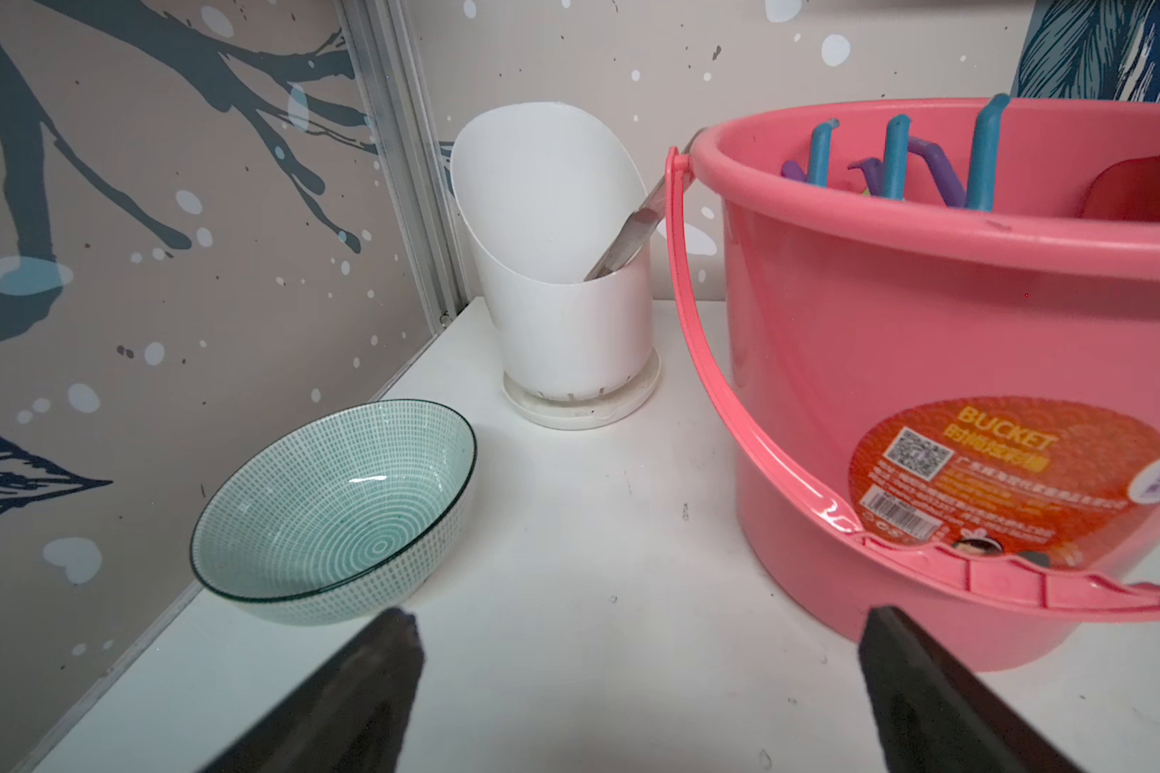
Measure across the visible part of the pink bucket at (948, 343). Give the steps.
Real size ≈ 22.8 cm
Edges: (1001, 139), (1001, 668)
Size in the image = 668 − 139 = 529 px
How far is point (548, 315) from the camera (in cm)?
28.0
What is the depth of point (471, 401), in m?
0.36
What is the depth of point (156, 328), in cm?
28.2
